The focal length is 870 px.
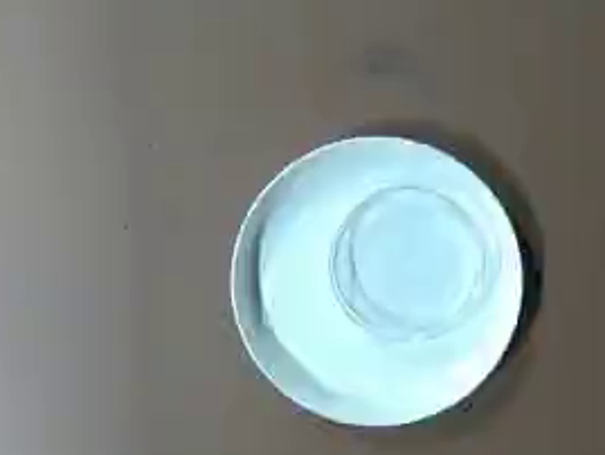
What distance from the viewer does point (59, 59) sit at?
57.5 centimetres

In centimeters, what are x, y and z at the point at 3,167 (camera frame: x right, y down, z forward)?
(-19.9, -3.9, 57.9)

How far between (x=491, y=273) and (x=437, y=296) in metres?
0.037

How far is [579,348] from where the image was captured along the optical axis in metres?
0.568

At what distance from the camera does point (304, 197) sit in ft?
1.862

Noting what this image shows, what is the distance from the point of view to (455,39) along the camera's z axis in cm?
56.4

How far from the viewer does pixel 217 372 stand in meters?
0.579

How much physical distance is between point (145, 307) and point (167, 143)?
0.110 metres

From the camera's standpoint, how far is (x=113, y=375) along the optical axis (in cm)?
58.2

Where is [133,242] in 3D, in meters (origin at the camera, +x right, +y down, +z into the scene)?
(-0.112, 0.010, 0.578)

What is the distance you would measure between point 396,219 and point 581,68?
15.1 cm

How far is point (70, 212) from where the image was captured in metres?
0.579

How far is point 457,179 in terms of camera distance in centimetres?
55.7

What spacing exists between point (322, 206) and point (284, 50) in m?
0.103

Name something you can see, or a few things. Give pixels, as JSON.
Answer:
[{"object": "clear dish", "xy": [412, 264]}]
